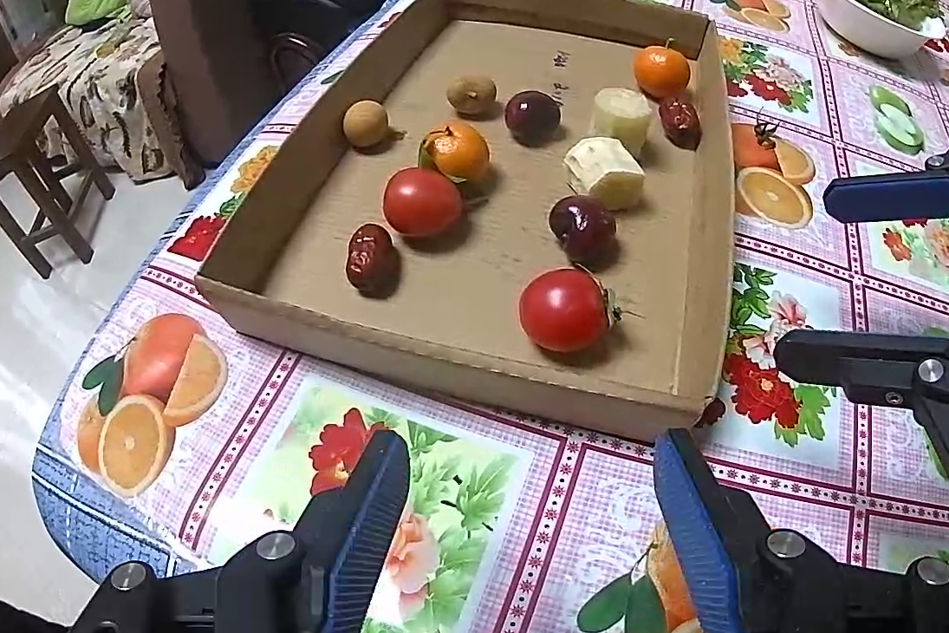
the red tomato at (424, 200) width estimate: 3.5 cm
the red tomato at (424, 200) depth (from camera): 22.5 cm
lens-to-cardboard tray at (471, 306) distance: 22.6 cm
